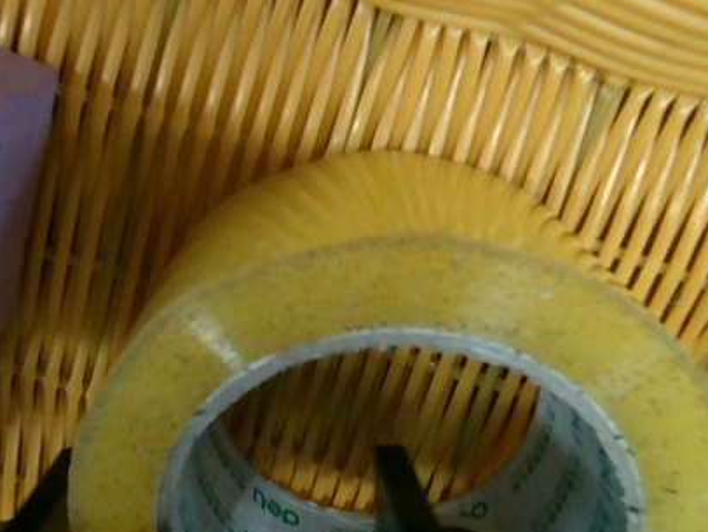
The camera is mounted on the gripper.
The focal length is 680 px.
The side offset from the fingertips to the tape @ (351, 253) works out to 0.8 inches right.
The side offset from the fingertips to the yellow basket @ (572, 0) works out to 2.3 inches right.
